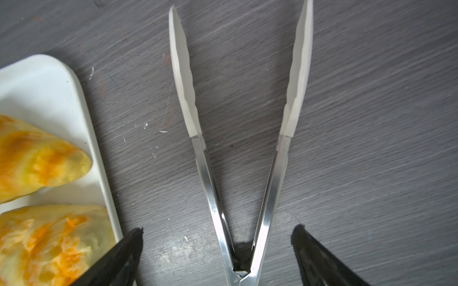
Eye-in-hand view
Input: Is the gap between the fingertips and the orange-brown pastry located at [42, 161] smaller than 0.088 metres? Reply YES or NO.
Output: NO.
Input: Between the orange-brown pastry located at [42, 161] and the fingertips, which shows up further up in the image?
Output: The orange-brown pastry located at [42, 161].
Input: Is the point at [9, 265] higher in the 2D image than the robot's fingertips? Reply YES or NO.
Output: NO.
